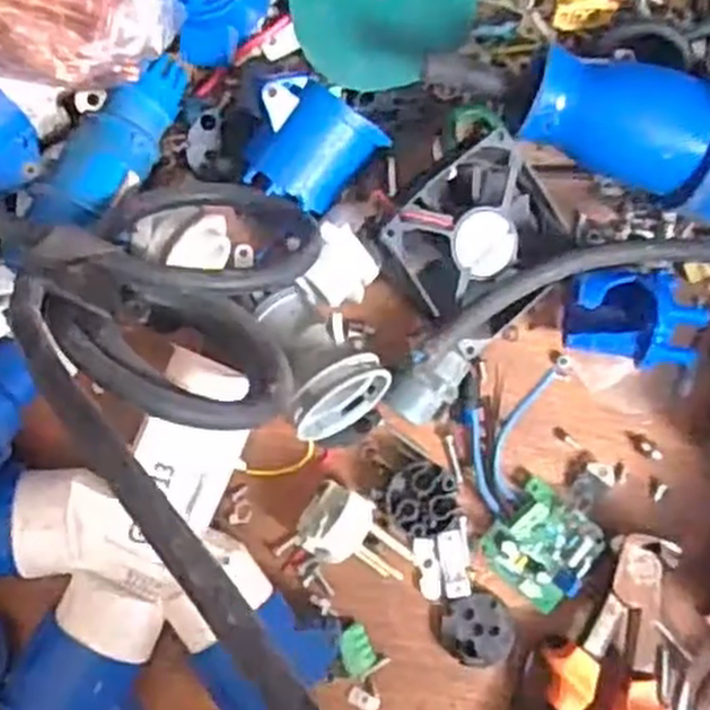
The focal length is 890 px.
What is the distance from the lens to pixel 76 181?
0.403 metres

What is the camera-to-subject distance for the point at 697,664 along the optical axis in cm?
46.4

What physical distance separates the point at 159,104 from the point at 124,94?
0.018 metres

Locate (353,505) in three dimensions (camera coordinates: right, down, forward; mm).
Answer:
(-1, 71, 427)

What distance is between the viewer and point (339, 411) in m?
0.446

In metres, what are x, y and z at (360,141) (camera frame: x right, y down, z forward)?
(0.003, -0.103, 0.429)

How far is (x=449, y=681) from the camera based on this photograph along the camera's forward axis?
1.487 ft

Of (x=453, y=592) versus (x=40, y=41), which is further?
(x=453, y=592)

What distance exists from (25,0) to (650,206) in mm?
317

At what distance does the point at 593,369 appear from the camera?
0.470 m

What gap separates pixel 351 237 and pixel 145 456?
14.2 cm

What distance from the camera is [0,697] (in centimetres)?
41.6

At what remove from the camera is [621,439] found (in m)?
0.468

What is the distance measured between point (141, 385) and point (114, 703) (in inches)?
6.83

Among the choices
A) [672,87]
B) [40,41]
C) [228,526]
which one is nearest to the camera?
[40,41]

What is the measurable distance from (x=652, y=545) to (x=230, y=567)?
20.3cm

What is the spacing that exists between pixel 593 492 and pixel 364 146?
0.208 metres

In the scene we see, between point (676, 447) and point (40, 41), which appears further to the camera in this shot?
point (676, 447)

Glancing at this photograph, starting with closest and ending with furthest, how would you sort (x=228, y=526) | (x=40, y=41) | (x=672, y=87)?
1. (x=40, y=41)
2. (x=672, y=87)
3. (x=228, y=526)

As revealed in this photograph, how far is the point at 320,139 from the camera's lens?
421 mm

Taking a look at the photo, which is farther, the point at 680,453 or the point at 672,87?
the point at 680,453

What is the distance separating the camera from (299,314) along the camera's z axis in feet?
1.406

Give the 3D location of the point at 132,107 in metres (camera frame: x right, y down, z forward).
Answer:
(-0.107, -0.119, 0.421)
